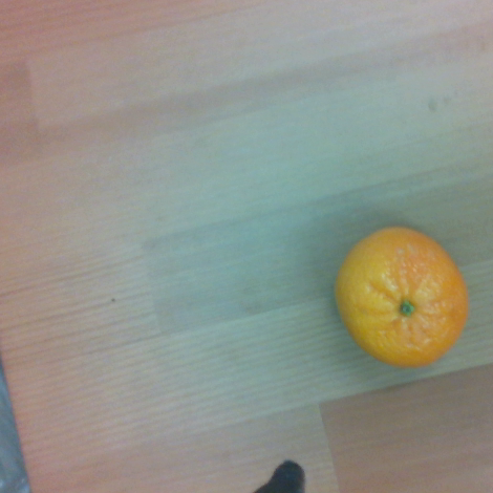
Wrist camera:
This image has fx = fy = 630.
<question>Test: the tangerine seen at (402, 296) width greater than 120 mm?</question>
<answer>No</answer>
